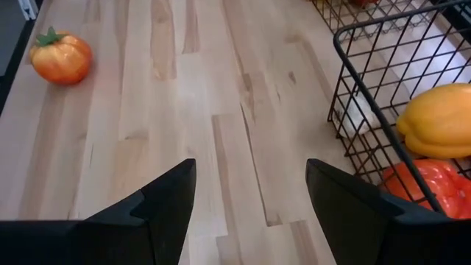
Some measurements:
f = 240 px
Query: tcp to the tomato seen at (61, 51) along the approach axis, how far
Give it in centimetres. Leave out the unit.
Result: 26.1
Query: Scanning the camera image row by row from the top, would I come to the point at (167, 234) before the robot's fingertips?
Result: no
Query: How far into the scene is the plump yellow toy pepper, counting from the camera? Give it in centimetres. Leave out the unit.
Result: 24.1
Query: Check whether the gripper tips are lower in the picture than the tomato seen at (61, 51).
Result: yes
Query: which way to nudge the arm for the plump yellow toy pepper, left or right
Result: right
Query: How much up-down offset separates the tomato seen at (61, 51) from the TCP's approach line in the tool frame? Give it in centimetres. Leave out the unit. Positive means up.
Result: +4.2
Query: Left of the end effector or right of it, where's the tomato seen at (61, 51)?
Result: left
